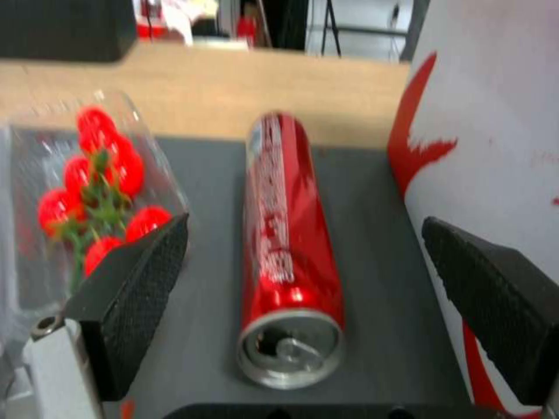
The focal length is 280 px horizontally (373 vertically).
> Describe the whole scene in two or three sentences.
A red can lies on a dark grey surface, with its silver end facing the camera and black gripper fingers on either side. To the left is a clear plastic container with red tomatoes on a green stem, and to the right is a white object with red markings. Behind them is a strip of light wood and a blurry background.
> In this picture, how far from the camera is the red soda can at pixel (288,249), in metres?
0.143 m
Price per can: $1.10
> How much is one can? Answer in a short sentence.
One can costs $1.10.
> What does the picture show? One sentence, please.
A red drink can lies on its side on a dark grey surface between two black gripper fingers, with a clear container of small red tomatoes to its left.
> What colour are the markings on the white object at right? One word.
Red
